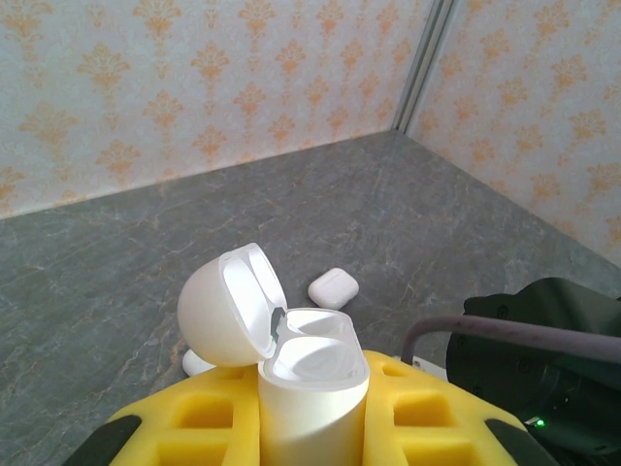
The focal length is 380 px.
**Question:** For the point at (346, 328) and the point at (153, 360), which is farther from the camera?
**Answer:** The point at (153, 360).

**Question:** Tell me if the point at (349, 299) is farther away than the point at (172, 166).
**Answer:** No.

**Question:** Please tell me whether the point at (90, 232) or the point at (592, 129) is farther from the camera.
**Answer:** The point at (592, 129).

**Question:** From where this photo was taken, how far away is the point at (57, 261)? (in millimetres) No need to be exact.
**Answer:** Approx. 427 millimetres.

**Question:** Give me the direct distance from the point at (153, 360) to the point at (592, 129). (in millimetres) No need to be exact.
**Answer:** Approx. 744 millimetres.

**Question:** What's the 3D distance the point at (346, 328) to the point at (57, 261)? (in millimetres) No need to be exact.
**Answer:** Approx. 442 millimetres.

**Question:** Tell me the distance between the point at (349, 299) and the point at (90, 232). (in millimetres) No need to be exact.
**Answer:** Approx. 329 millimetres.

